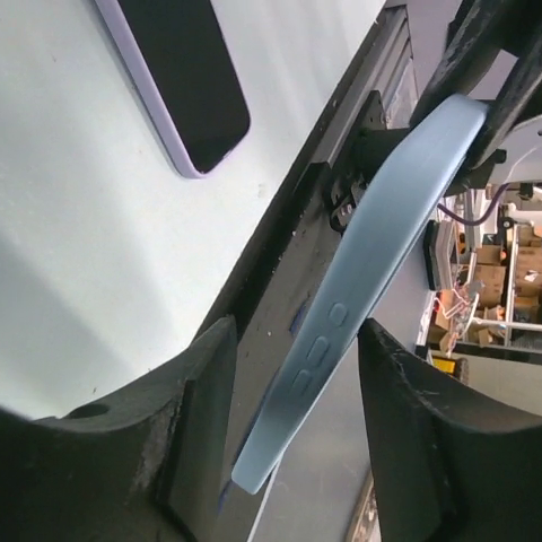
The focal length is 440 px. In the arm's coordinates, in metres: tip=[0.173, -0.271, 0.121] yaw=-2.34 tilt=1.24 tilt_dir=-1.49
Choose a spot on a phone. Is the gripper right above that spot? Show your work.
Phone: at (169, 40)
Going straight down, the gripper lands at: (77, 303)
Gap right in the picture: about 0.051 m
Gap up in the picture: about 0.133 m
Picture right, in the arm's axes = (cos(yaw), sin(yaw)) = (cos(-2.34), sin(-2.34)) = (-0.696, -0.718)
Picture up, in the arm's axes = (-sin(yaw), cos(yaw)) = (0.718, -0.696)
Move = gap right * picture right + gap up * picture up = 0.051 * (-0.696, -0.718) + 0.133 * (0.718, -0.696) = (0.060, -0.129) m
New position = tip + move = (0.173, -0.271) + (0.060, -0.129) = (0.233, -0.400) m
Length of the move = sqrt(0.060^2 + (-0.129)^2) = 0.142 m
Lined up (within 0.02 m)? 0.142 >= 0.02, so no
